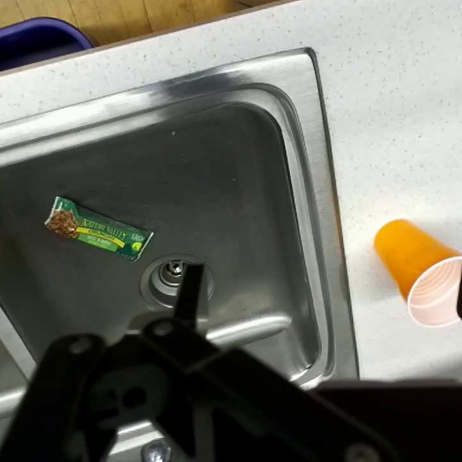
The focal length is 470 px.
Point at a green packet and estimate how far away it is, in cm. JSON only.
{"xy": [103, 230], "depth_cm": 64.5}
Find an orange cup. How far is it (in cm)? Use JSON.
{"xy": [408, 256], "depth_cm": 52.9}
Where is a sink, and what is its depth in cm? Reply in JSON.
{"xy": [320, 212], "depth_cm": 55.4}
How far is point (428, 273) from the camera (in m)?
0.535
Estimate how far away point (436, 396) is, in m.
0.090
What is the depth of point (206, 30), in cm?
44.0
